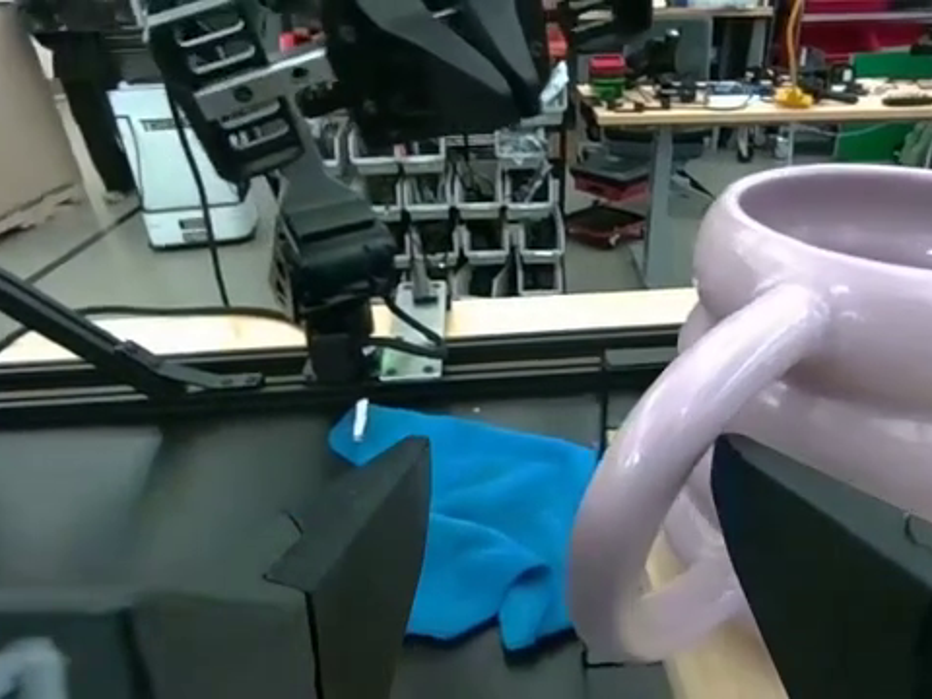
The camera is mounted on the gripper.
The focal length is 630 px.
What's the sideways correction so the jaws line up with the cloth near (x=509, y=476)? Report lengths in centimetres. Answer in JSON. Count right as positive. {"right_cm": -1.1}
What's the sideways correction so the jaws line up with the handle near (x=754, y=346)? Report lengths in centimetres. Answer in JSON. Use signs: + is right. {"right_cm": 2.9}
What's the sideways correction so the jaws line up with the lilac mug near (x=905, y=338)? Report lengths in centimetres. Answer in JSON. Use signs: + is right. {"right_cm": 5.5}
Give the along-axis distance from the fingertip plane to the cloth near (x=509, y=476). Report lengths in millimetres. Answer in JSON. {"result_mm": 251}
